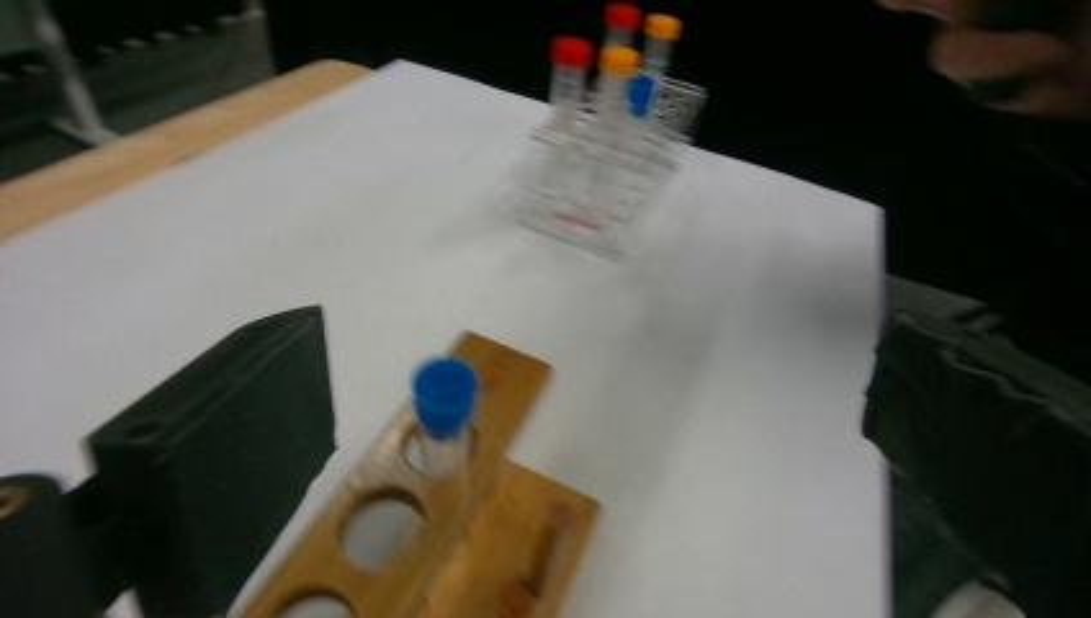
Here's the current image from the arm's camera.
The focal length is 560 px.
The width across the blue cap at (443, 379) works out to 1.4cm.
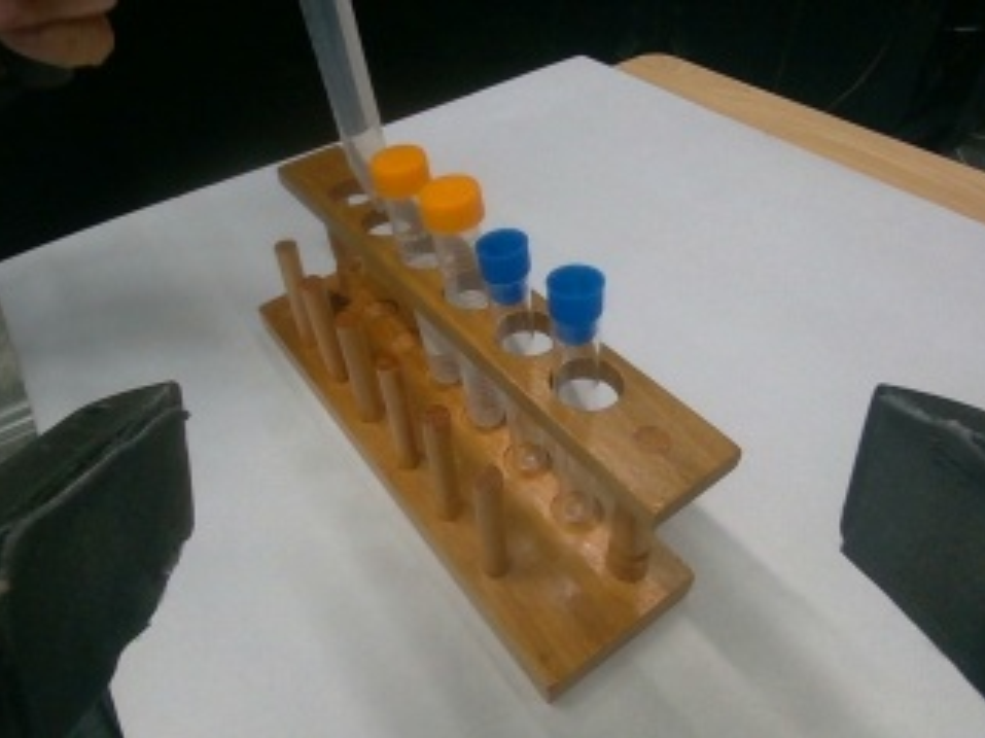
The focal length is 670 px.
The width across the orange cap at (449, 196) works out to 2.0cm.
